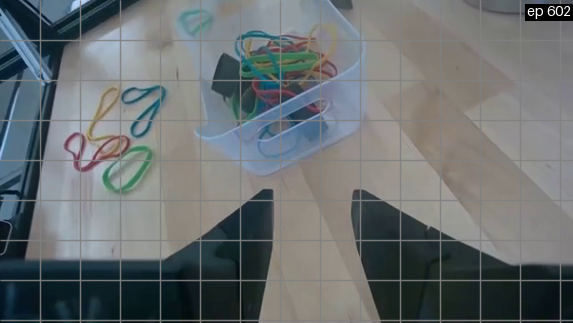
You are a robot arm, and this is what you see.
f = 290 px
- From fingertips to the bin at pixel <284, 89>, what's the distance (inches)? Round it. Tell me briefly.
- About 7 inches from the bin at pixel <284, 89>.
